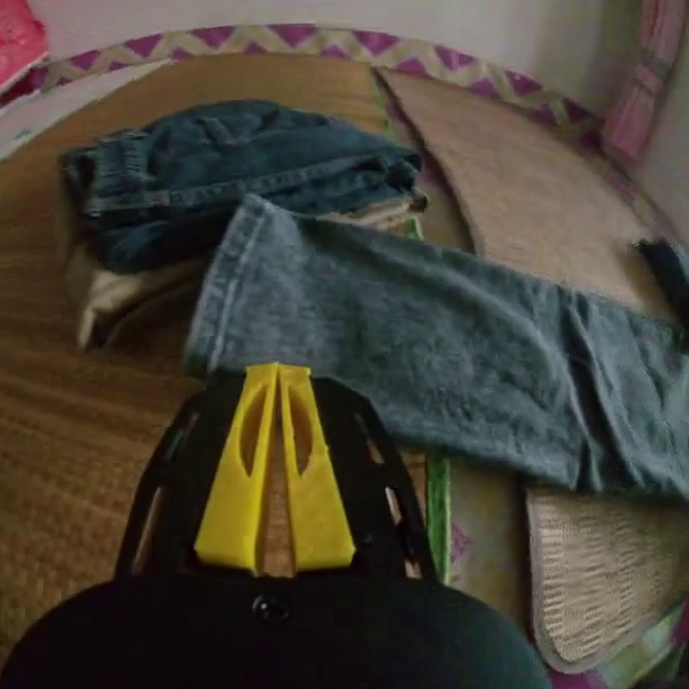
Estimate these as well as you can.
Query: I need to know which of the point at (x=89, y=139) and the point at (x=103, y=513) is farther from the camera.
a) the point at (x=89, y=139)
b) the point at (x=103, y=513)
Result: a
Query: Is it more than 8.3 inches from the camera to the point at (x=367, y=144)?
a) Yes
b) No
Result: a
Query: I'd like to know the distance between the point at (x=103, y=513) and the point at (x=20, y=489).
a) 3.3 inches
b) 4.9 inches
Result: a
